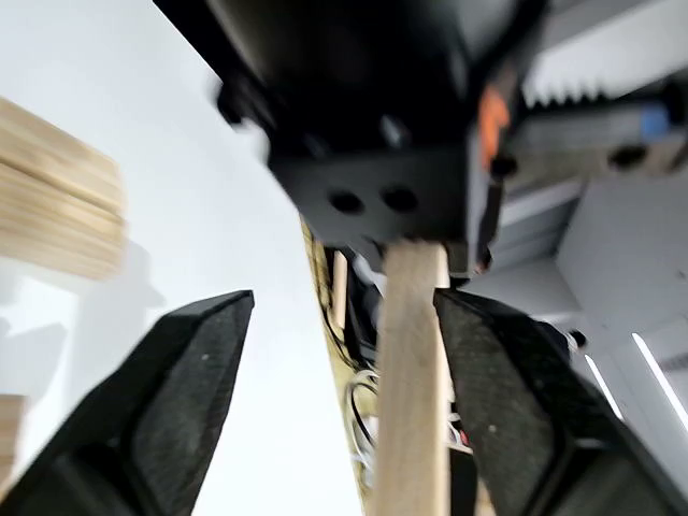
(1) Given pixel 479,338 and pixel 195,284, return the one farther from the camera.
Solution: Pixel 195,284.
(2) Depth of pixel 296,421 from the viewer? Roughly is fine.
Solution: 312mm.
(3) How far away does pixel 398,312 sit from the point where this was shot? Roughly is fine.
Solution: 110mm.
